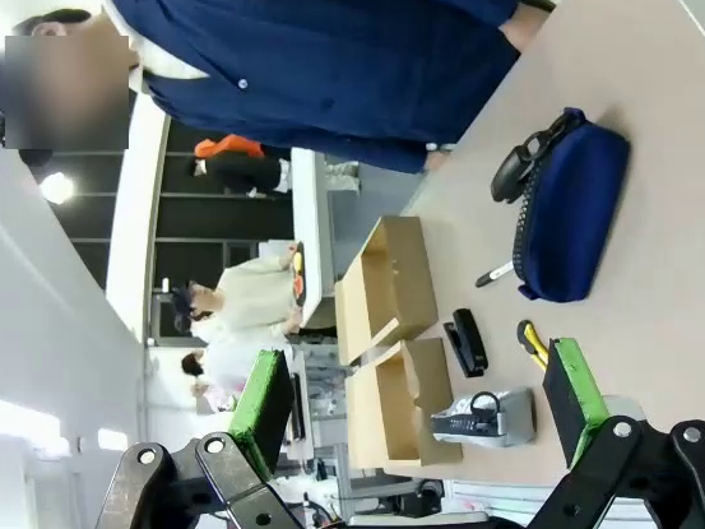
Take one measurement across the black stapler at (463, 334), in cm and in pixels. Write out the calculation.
True size ~ 11.9 cm
Edge pixels: (454, 311), (479, 375)
Size in the image = sqrt((479 - 454)**2 + (375 - 311)**2) = 69 px
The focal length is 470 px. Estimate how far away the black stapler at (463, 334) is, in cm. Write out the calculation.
Distance = focal length * true size / size in the image = 470 * 11.9 / 69 = 81.1 cm
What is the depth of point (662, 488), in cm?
8.1
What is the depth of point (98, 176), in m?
5.707
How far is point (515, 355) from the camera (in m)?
0.669
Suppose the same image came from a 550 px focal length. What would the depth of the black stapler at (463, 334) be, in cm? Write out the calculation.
Distance = focal length * true size / size in the image = 550 * 11.9 / 69 = 94.9 cm
